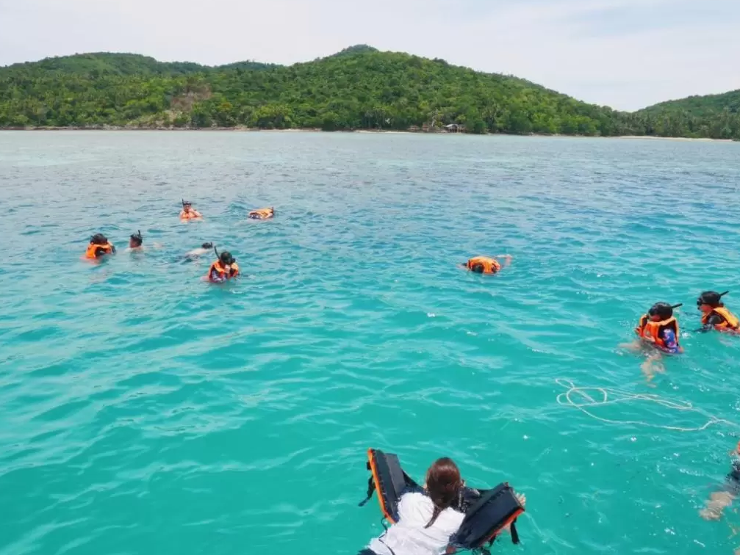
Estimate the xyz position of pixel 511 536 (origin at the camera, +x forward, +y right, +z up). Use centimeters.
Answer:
(492, 125, -228)

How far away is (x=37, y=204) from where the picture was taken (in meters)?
24.6

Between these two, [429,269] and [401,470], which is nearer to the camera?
[401,470]

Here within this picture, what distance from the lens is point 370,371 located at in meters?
8.73

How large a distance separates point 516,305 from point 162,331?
7.10m

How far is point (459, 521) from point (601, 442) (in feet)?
10.3

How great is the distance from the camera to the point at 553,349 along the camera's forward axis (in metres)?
9.60

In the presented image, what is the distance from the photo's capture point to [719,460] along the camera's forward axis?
21.5 ft

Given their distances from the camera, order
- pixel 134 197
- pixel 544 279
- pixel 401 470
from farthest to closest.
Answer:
1. pixel 134 197
2. pixel 544 279
3. pixel 401 470

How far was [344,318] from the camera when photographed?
10.9 metres

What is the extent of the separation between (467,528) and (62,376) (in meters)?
6.69

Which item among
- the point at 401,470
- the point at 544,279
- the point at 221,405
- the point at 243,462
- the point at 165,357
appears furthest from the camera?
the point at 544,279

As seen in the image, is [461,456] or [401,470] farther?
[461,456]

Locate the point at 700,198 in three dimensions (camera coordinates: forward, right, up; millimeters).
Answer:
(28386, 16801, 4016)

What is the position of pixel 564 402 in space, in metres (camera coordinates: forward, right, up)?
(7.87, 2.73, -1.77)

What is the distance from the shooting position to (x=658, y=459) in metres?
6.58

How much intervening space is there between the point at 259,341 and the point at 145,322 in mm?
2481

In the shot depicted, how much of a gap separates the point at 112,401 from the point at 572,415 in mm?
6344

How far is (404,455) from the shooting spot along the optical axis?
663 centimetres

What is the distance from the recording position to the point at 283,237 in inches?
710

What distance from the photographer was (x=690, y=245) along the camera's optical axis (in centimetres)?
1735

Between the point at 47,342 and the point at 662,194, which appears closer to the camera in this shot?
the point at 47,342

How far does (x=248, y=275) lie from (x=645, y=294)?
923 cm
